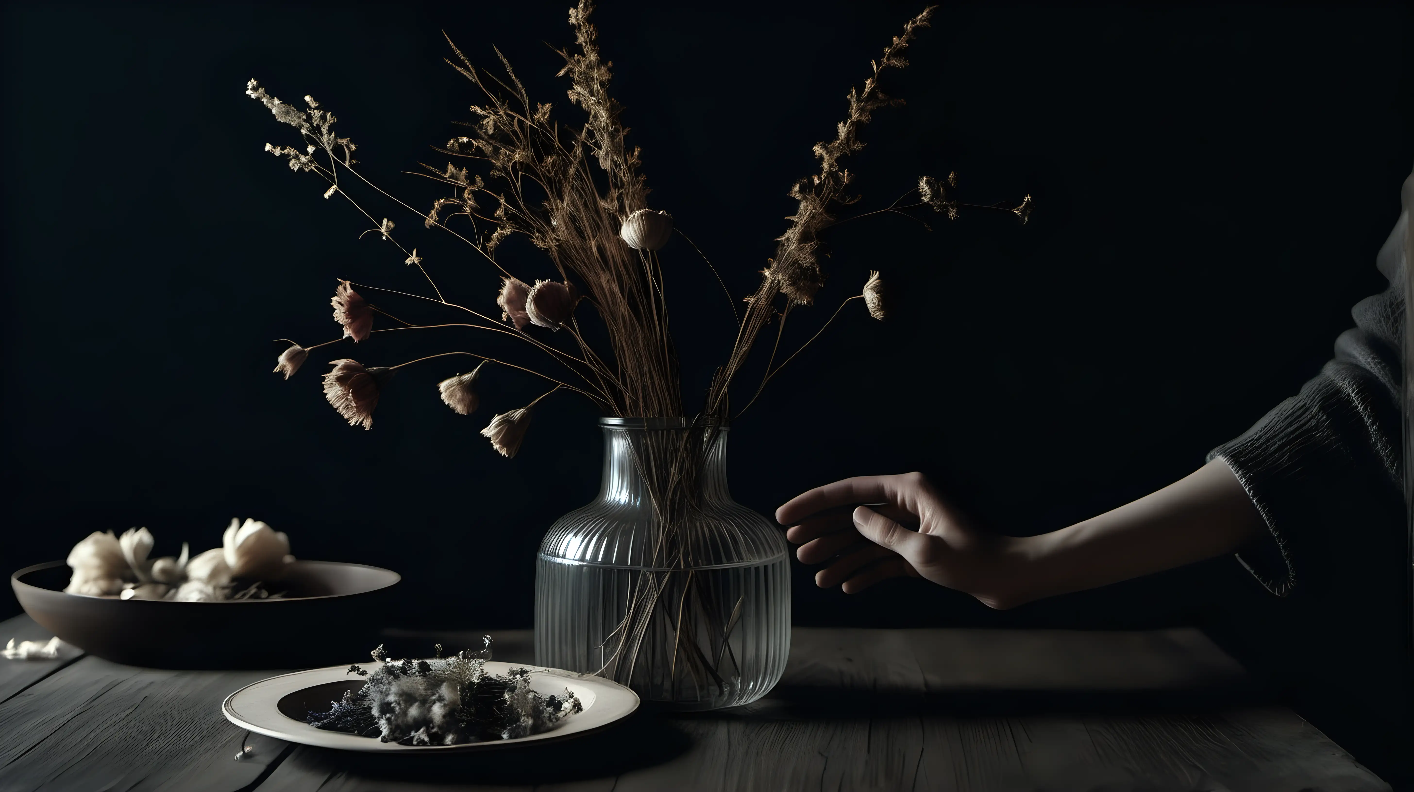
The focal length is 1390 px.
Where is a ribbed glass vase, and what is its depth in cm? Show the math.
Location: (665, 576)
Edges: (625, 420), (702, 709)
Span in the image = √((702 − 625)² + (709 − 420)²) = 299 px
Physical span ≈ 20.6 cm
Distance = focal length × physical span / span in the image = 1390 × 20.6 / 299 = 95.8 cm
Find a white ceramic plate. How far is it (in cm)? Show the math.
Location: (331, 685)
Edges: (221, 710), (636, 705)
Span in the image = √((636 − 221)² + (710 − 705)²) = 415 px
Physical span ≈ 26.7 cm
Distance = focal length × physical span / span in the image = 1390 × 26.7 / 415 = 89.4 cm
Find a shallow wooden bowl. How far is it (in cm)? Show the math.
Location: (219, 627)
Edges: (30, 615), (381, 615)
Span in the image = 381 − 30 = 351 px
Physical span ≈ 25.6 cm
Distance = focal length × physical span / span in the image = 1390 × 25.6 / 351 = 101.4 cm
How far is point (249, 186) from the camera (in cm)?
124.8
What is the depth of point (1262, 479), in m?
0.96
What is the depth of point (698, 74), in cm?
121.1
